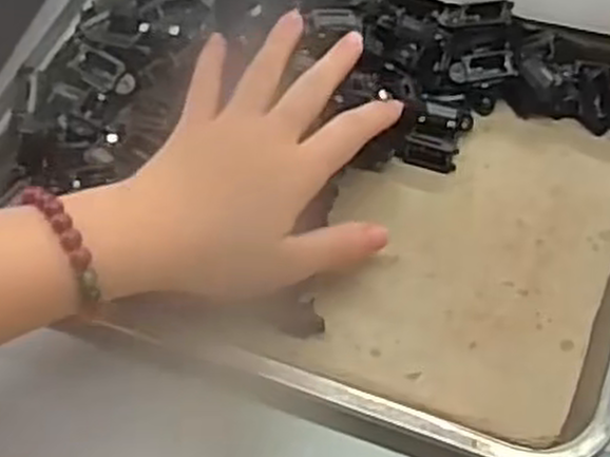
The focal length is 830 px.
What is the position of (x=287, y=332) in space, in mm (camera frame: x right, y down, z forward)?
(-8, 51, 404)

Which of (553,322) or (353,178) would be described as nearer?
(553,322)

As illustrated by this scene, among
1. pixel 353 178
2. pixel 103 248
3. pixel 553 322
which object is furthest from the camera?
pixel 353 178

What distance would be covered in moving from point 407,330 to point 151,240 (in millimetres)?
132

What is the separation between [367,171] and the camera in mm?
449

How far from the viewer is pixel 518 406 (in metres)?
0.375

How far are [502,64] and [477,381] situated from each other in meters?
0.179

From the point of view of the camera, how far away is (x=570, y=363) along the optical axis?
1.273 ft

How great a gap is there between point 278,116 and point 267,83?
21 mm

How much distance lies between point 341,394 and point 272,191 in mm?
97

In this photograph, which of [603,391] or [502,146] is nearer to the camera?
[603,391]

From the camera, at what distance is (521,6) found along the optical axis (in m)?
0.462

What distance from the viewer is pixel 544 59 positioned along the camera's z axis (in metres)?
0.460

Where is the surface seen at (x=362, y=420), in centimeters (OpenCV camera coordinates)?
(2.6, 8.7, 37.0)

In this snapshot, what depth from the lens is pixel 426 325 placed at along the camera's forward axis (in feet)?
1.333

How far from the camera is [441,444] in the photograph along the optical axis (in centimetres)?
36.0

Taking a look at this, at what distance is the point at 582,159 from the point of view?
45.3 cm

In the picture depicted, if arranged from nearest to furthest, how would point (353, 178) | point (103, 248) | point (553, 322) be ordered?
point (103, 248)
point (553, 322)
point (353, 178)

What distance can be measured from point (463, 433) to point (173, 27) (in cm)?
26.2

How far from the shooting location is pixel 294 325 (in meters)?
0.404

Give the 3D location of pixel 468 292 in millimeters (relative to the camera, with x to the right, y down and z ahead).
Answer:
(83, 33, 413)

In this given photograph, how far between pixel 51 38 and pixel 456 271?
0.258m

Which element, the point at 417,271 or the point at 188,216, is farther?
the point at 417,271
